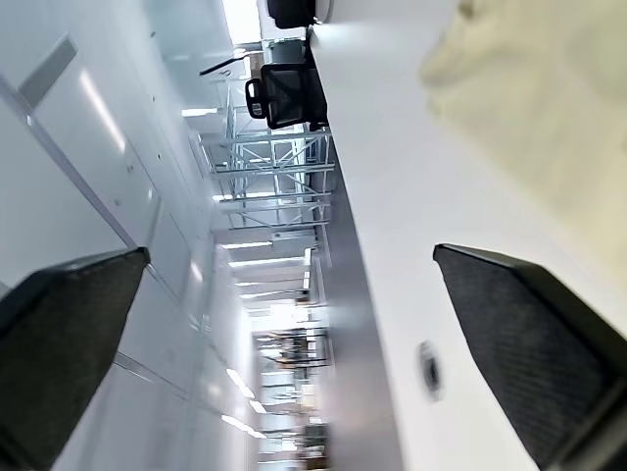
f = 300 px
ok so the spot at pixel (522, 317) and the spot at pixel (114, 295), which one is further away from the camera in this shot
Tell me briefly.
The spot at pixel (114, 295).
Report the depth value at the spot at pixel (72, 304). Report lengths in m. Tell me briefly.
Approximately 0.066 m.
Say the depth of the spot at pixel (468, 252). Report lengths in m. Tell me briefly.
Roughly 0.081 m from the viewpoint.
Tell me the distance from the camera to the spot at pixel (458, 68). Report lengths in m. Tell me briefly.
Looks like 0.270 m.
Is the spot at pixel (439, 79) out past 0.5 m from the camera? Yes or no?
No
